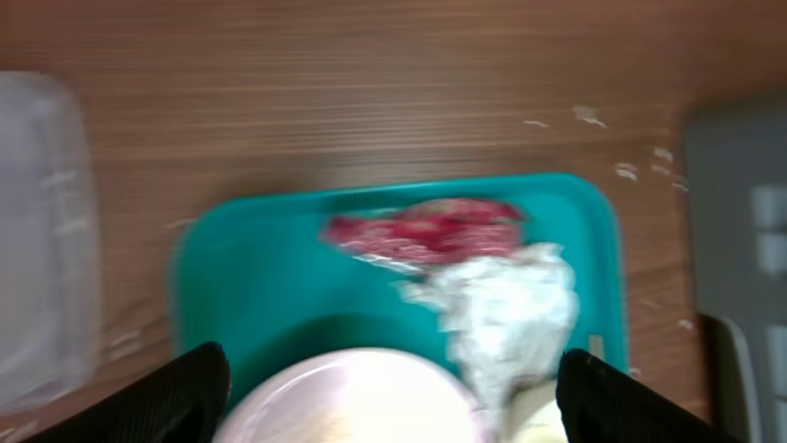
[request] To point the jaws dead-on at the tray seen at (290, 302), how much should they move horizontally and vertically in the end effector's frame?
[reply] 6.8 centimetres left and 9.1 centimetres down
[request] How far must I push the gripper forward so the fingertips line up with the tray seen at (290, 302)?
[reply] about 14.3 centimetres
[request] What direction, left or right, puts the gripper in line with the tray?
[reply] left
